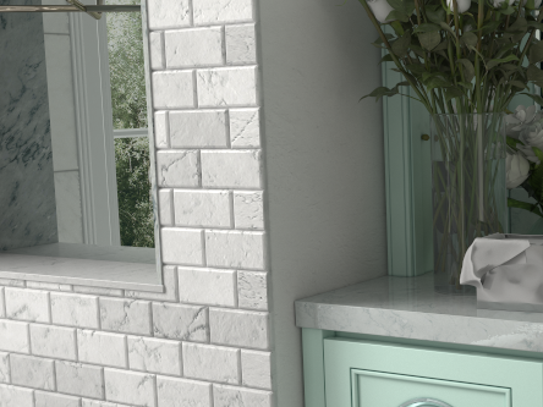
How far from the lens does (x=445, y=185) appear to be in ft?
5.92

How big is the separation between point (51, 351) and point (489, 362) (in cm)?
91

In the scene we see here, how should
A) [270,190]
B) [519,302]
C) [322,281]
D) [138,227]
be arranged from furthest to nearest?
[138,227]
[322,281]
[270,190]
[519,302]

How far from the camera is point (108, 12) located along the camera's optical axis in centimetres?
220

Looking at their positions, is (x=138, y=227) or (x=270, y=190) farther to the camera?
(x=138, y=227)

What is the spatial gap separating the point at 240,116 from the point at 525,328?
1.88ft

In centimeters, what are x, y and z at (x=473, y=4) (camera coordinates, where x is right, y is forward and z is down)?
(34, 180, -33)

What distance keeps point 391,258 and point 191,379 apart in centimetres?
44

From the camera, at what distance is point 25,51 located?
2363mm

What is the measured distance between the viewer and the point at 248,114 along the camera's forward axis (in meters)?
1.77

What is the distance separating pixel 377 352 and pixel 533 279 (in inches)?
11.3

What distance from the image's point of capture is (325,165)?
190cm

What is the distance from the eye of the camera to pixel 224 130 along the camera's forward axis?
180 centimetres

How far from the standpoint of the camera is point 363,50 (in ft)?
6.52

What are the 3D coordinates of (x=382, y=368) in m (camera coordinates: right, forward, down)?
(0.18, 1.74, 0.27)

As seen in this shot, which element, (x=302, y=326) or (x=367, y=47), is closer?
(x=302, y=326)

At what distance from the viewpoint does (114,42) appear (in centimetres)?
220

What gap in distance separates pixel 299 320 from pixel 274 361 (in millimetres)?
84

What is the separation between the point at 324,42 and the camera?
1890 mm

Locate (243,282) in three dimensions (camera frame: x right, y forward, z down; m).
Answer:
(-0.04, 1.81, 0.13)

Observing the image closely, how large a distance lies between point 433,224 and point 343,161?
208 mm

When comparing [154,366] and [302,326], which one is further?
[154,366]

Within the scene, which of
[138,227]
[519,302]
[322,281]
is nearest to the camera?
[519,302]
